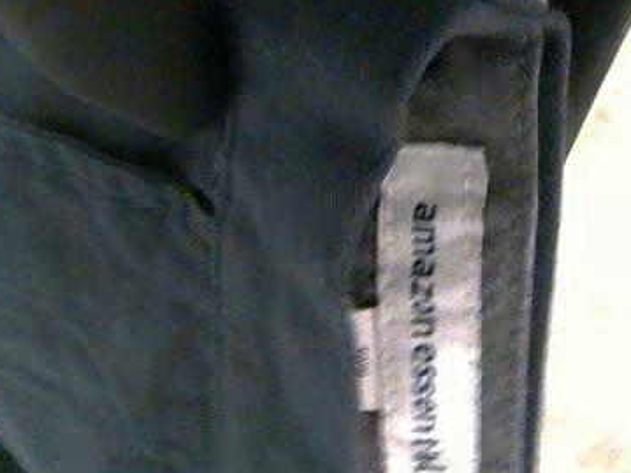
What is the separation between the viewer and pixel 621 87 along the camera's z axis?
2.042 feet

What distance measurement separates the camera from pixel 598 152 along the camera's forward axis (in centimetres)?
63.3

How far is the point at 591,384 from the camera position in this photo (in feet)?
2.121

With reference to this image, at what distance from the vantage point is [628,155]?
2.050 feet

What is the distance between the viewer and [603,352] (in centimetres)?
64.2

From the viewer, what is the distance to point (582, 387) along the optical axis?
0.649 meters

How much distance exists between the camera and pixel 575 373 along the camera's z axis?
2.134 feet

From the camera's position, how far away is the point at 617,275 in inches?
24.95
